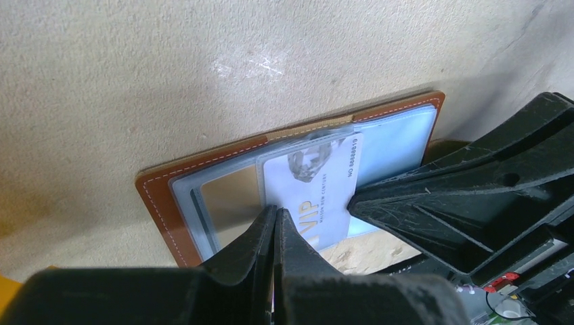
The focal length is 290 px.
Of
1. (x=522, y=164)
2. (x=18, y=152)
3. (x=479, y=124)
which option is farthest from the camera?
(x=479, y=124)

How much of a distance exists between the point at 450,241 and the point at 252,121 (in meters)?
0.14

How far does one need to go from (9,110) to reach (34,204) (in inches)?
1.51

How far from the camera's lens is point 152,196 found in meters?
0.12

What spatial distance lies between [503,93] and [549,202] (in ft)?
0.28

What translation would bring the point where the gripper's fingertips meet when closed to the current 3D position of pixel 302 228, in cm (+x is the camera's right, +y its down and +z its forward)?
(1.5, 1.3, 2.3)

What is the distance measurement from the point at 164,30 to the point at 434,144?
6.68 inches

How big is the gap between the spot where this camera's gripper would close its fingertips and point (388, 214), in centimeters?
6.8

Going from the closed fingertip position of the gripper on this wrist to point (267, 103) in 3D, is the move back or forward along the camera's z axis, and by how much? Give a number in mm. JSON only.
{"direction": "back", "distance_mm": 25}

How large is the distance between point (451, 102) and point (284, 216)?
0.13 metres

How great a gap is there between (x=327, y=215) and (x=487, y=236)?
90 mm

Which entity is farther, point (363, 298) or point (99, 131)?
point (99, 131)

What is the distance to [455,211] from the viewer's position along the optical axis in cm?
16.2

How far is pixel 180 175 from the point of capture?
12.2 centimetres

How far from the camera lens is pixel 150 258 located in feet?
0.49

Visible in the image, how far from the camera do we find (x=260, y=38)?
0.10 meters

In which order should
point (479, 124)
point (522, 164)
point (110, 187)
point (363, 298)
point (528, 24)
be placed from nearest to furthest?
point (363, 298) < point (110, 187) < point (522, 164) < point (528, 24) < point (479, 124)

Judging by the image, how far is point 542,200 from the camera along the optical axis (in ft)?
0.47

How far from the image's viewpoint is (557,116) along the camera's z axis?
5.65 inches

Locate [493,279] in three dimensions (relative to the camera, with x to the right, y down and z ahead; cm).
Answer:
(11.1, 6.3, 15.8)

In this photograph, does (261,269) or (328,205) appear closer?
(261,269)

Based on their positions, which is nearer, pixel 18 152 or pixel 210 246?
pixel 18 152

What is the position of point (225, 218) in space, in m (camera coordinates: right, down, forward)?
(-0.033, 0.026, 0.144)

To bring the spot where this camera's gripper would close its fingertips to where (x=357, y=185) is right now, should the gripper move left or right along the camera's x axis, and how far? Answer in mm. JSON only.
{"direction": "right", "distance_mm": 46}

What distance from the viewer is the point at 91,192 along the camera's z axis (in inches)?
4.49

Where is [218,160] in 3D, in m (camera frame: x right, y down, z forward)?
(-0.031, -0.002, 0.126)

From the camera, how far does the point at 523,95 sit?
0.20m
